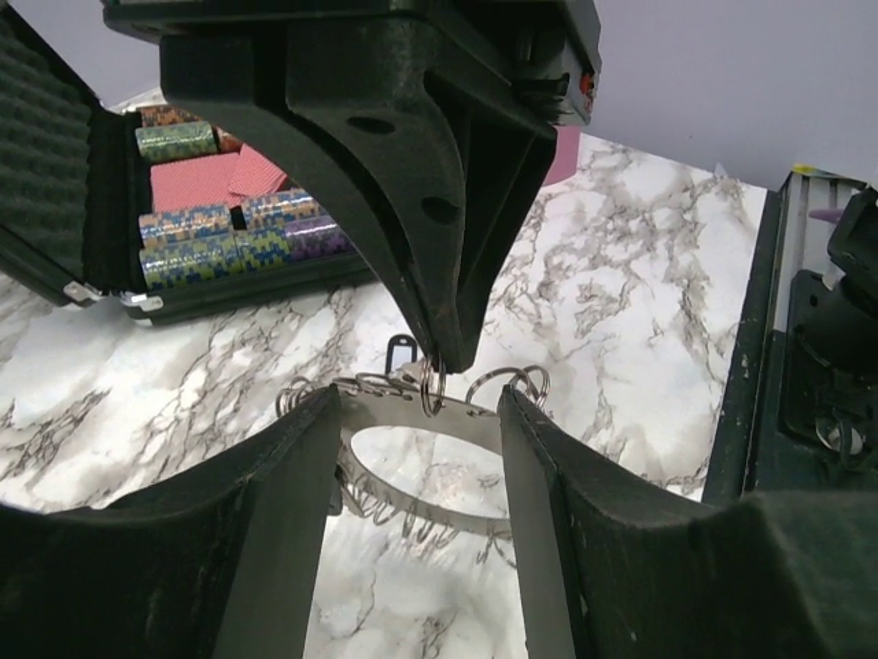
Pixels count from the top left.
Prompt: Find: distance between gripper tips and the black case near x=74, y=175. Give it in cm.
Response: 44

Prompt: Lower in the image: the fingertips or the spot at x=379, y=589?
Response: the spot at x=379, y=589

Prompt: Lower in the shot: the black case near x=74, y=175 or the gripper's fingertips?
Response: the gripper's fingertips

